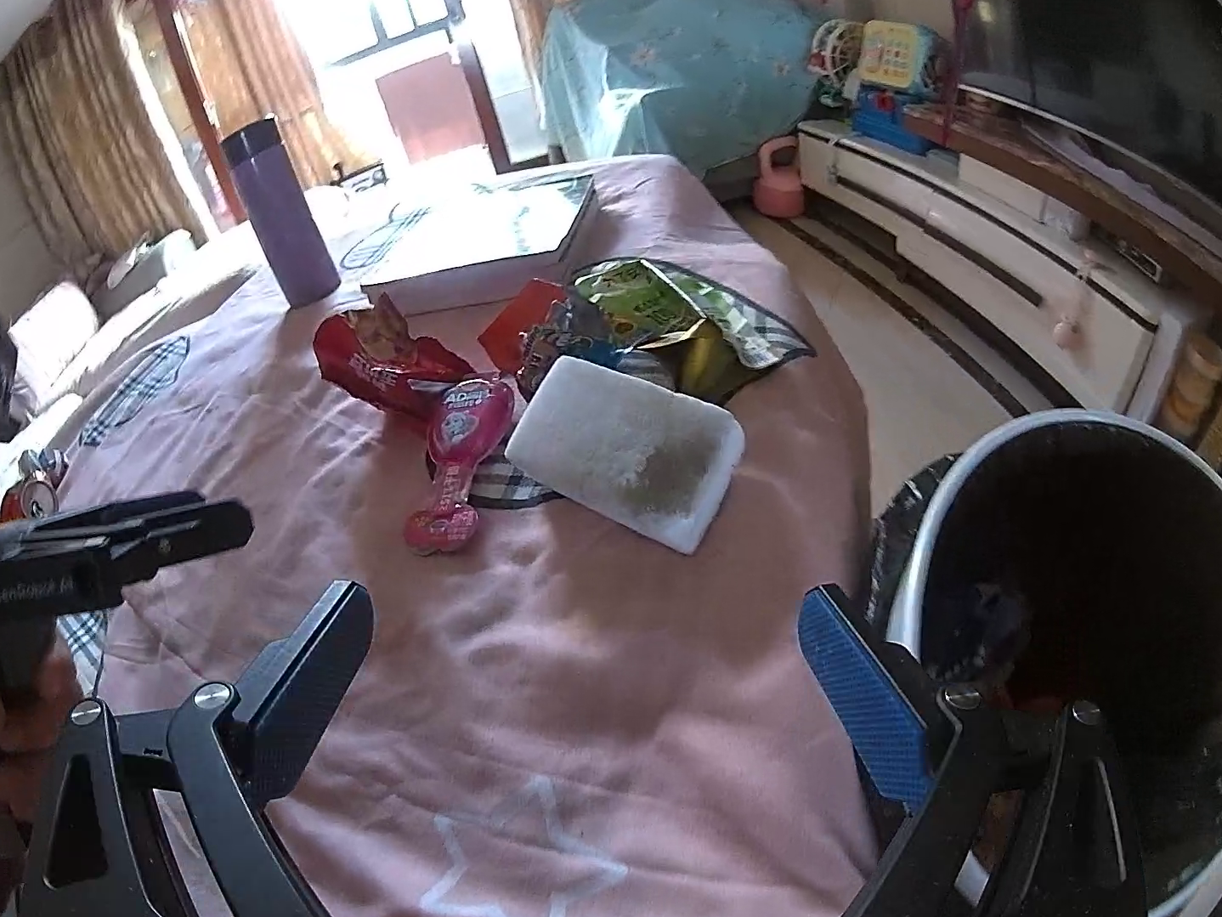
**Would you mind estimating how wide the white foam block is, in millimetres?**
Approx. 48 millimetres.

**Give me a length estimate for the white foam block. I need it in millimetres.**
Approx. 79 millimetres.

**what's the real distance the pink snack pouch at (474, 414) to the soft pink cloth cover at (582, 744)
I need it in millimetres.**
Approx. 154 millimetres.

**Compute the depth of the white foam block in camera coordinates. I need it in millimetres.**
Approx. 173 millimetres.

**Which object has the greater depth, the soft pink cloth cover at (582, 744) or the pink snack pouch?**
The pink snack pouch.

